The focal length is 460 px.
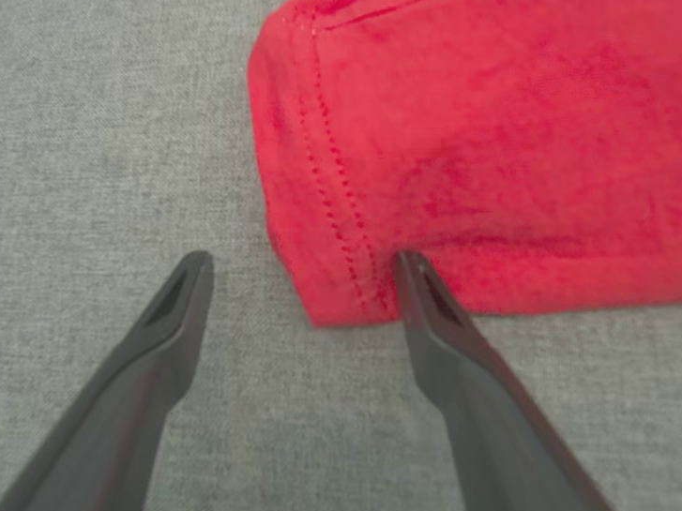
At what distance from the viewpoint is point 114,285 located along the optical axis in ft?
0.374

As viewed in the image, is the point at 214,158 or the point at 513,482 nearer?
the point at 513,482

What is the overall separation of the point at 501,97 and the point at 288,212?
50 mm

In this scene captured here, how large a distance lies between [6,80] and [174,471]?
5.21 inches

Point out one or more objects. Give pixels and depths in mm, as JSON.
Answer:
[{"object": "garment", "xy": [582, 133], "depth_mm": 97}]

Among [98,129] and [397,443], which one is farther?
[98,129]

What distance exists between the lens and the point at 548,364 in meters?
0.103

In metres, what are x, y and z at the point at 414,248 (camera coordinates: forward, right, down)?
(0.104, 0.016, -0.002)

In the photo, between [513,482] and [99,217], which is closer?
[513,482]

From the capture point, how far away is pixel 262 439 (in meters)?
0.105

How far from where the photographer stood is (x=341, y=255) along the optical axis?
0.333 feet

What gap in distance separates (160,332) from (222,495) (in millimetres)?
49

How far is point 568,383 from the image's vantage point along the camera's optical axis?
10.2 centimetres

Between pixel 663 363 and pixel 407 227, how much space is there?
6.0cm

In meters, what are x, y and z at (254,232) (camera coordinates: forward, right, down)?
(0.114, -0.022, -0.006)

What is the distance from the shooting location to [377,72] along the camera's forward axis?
9.8 centimetres

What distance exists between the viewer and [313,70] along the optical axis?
97 millimetres

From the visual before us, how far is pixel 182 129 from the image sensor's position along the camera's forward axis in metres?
0.122
